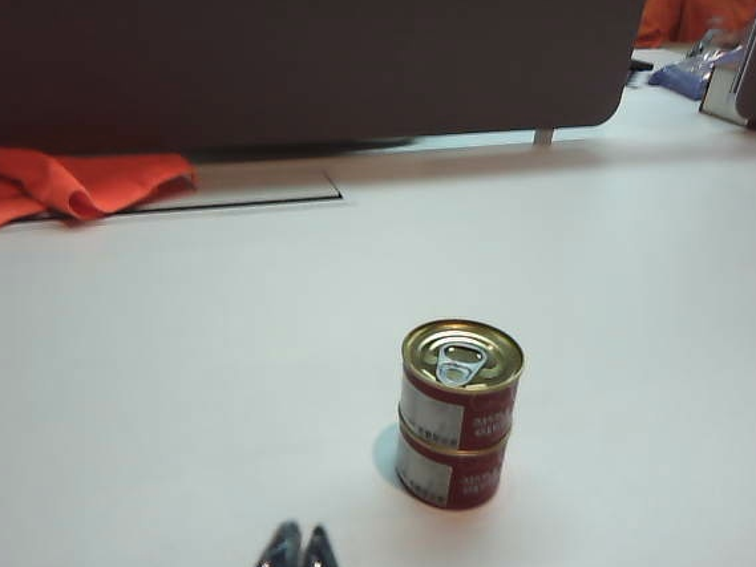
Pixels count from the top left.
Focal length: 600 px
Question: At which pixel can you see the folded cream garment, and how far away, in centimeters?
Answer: Not in frame.

Question: Locate the stacked cans with one point.
Answer: (460, 414)

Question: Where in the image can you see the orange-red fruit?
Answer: Orange-red fruit not visible.

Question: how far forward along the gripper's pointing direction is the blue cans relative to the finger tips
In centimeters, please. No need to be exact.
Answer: Can't see any blue cans.

